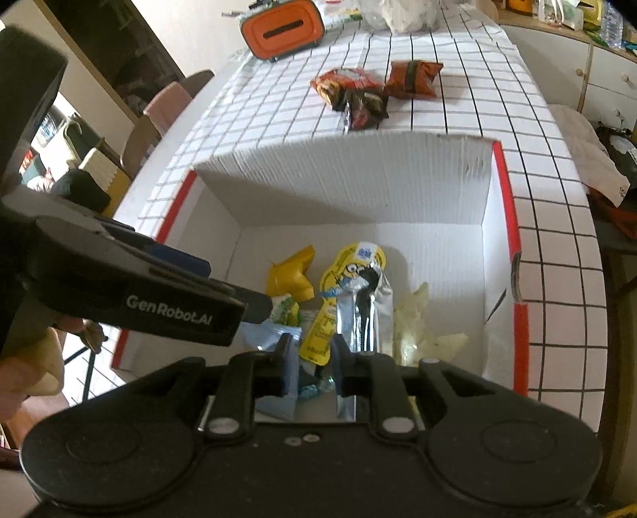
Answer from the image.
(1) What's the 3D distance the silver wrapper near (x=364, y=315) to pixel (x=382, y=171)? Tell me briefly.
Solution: approx 119 mm
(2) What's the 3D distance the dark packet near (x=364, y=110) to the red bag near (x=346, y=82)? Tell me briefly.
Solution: approx 95 mm
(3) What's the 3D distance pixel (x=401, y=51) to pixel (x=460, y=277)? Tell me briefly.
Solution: approx 498 mm
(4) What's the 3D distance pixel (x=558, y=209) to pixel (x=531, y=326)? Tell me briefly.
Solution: approx 138 mm
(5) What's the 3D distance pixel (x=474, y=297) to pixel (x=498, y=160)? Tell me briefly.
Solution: approx 118 mm
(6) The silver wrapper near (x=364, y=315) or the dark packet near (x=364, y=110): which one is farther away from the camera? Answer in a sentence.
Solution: It would be the dark packet.
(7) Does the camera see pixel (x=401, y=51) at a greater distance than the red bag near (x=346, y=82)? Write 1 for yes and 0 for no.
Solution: 1
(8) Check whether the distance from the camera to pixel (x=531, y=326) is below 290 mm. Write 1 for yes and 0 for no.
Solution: 1
